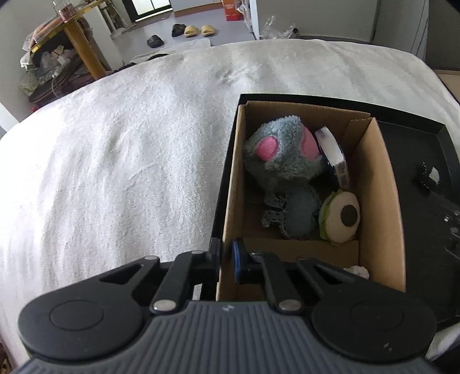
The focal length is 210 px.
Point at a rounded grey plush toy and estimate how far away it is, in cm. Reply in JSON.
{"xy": [283, 155], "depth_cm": 17.8}
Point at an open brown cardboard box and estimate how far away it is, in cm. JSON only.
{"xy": [382, 201], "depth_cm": 15.9}
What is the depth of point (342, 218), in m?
0.19
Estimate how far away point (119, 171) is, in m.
0.32
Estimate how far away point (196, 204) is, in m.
0.26
